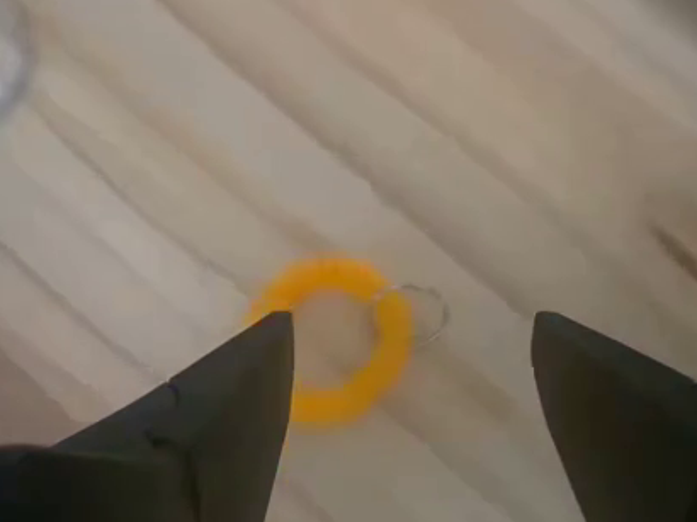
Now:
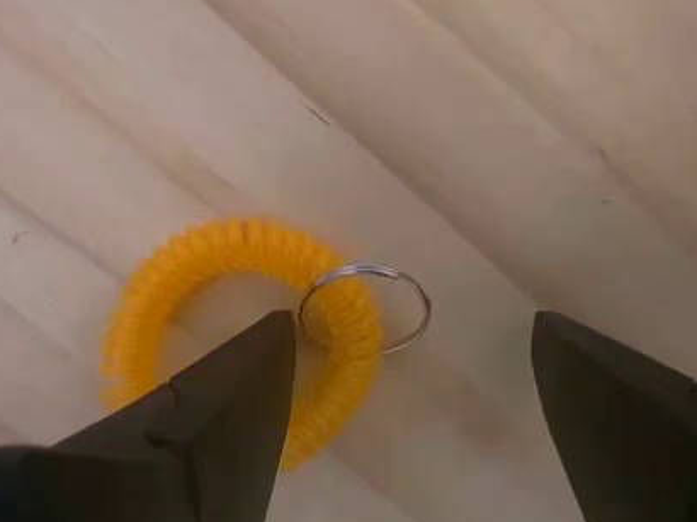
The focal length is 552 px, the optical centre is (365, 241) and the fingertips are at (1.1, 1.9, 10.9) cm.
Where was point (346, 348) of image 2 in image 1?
[394, 339]
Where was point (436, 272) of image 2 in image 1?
[452, 293]
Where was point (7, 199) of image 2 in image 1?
[182, 244]
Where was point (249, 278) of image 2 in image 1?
[331, 294]
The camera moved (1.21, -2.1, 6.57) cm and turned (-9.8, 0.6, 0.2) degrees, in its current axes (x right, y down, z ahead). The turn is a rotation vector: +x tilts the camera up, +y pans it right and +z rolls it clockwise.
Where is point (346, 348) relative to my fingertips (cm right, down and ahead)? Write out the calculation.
Match in image 1: (394, 339)
Lens distortion: small
Without the rotation = (394, 339) rotated by (9.8, -0.6, -0.2) degrees = (388, 243)
Disparity in y = 243 - 348 = -105 px
Pixels from centre = 243 - 241 = 2 px
Depth = (focal length * move down - pixels from centre * move ahead) / disparity = (552 * (-2.1) - 2 * 6.57) / (-105) = (-1159.2 - 13.14) / (-105) = -1172.34 / (-105) = 11.2 cm
Right of the camera = (x - centre x) * depth / focal length = (346 - 365) * 11.2 / 552 = -0.4 cm
Down from the camera = (y - centre y) * depth / focal length = (348 - 241) * 11.2 / 552 = 2.2 cm
Offset = (right, down, depth) - fingertips = (-0.4, 2.2, 11.2) - (1.1, 1.9, 10.9) = (-1.5, 0.3, 0.3) cm
Between the fingers? yes
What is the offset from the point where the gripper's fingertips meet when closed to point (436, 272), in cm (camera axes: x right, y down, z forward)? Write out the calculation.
Match in image 1: (452, 293)
Lens distortion: small
Without the rotation = (452, 293) rotated by (9.8, -0.6, -0.2) degrees = (446, 198)
Disparity in y = 198 - 272 = -74 px
Pixels from centre = 198 - 241 = -43 px
Depth = (focal length * move down - pixels from centre * move ahead) / disparity = (552 * (-2.1) - (-43) * 6.57) / (-74) = (-1159.2 - (-282.51)) / (-74) = -876.69 / (-74) = 11.8 cm
Right of the camera = (x - centre x) * depth / focal length = (436 - 365) * 11.8 / 552 = 1.5 cm
Down from the camera = (y - centre y) * depth / focal length = (272 - 241) * 11.8 / 552 = 0.7 cm
Offset = (right, down, depth) - fingertips = (1.5, 0.7, 11.8) - (1.1, 1.9, 10.9) = (0.4, -1.2, 0.9) cm
Between the fingers? maybe
